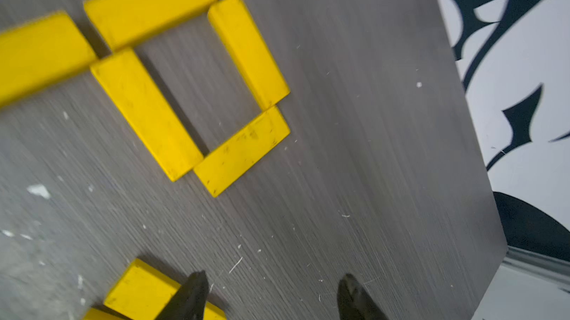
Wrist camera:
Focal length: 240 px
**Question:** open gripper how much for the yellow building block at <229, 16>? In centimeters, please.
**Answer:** Close to 3.3 centimeters.

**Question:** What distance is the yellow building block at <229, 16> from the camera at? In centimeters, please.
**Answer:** Close to 19.9 centimeters.

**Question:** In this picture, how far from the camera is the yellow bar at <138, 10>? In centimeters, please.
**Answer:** It's 17.1 centimeters away.

